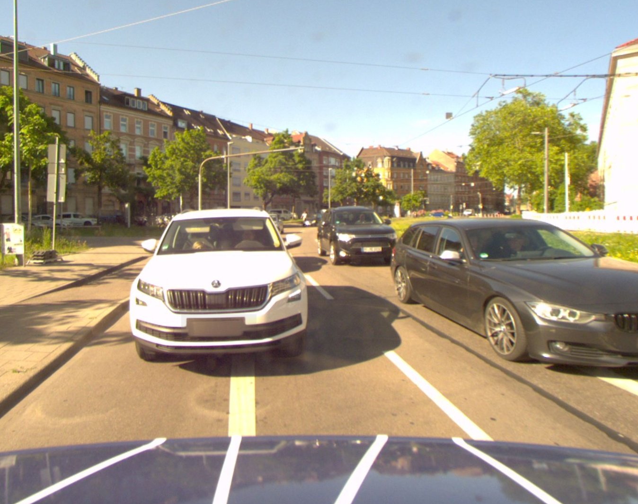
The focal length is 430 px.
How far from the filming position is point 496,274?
17.5 feet

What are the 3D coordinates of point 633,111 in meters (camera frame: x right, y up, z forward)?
(21.34, 9.98, 34.38)

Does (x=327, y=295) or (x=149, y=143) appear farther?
(x=149, y=143)

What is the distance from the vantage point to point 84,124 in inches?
1912

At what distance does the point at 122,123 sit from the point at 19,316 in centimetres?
5536

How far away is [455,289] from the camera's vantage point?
5.64 m

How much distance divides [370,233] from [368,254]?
665 mm

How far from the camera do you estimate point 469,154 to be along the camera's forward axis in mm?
61835

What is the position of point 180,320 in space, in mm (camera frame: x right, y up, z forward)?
(-1275, -613, 3756)

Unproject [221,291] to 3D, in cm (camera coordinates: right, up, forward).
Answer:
(-95, -38, 400)

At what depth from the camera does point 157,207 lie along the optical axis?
60907 mm

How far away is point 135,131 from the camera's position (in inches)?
2190

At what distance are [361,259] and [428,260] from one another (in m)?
5.39

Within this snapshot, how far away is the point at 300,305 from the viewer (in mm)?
4374

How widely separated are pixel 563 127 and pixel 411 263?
6021cm

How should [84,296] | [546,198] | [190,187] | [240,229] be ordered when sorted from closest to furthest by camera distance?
[240,229]
[84,296]
[190,187]
[546,198]

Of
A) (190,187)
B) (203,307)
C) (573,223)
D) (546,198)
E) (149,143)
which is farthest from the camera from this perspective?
(149,143)

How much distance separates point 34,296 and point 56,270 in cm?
398

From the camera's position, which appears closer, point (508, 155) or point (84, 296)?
point (84, 296)

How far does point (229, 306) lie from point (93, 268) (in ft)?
34.1

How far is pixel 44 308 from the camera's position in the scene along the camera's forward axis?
705cm

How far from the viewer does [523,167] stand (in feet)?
207

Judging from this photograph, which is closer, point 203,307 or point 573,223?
point 203,307
